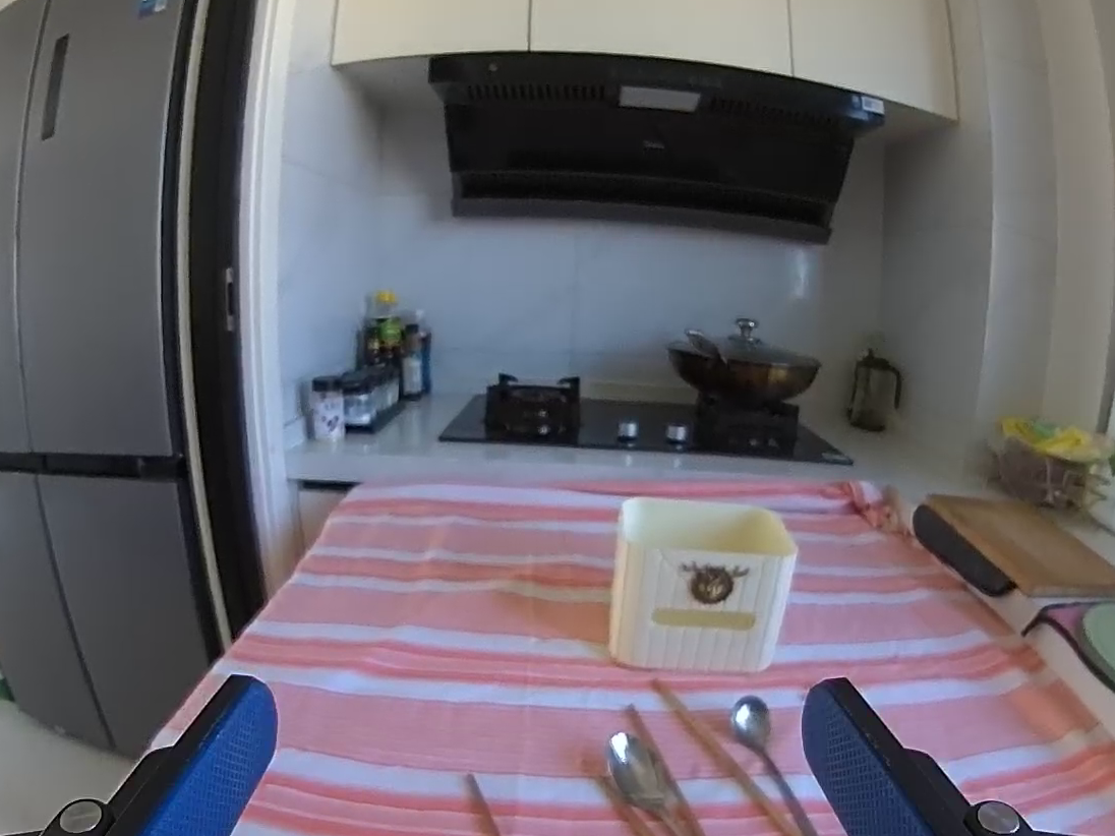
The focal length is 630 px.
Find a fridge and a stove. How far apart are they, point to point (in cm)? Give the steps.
Fridge: pixel (58, 135), depth: about 76.9 cm
Stove: pixel (516, 411), depth: about 119.8 cm
Offset across the image: about 100.3 cm
Depth offset = 119.8 - 76.9 = 42.9 cm
Distance = sqrt(offset across the image^2 + depth offset^2) = sqrt(100.3^2 + 42.9^2) = 109.1 cm
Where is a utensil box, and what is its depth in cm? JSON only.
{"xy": [702, 571], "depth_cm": 52.4}
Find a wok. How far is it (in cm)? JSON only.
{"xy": [736, 369], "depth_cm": 108.9}
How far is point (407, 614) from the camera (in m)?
0.639
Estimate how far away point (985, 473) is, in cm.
100.6
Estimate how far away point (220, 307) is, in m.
0.849
